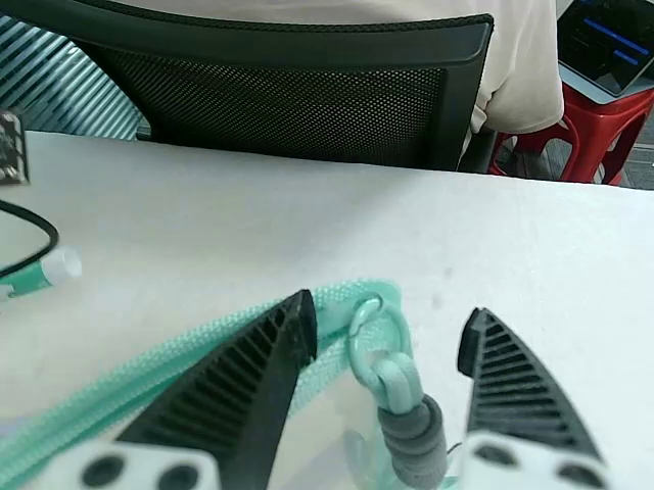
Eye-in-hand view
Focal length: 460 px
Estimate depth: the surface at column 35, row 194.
about 33.3cm

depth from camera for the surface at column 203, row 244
about 31.2cm

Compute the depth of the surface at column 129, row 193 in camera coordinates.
about 33.0cm

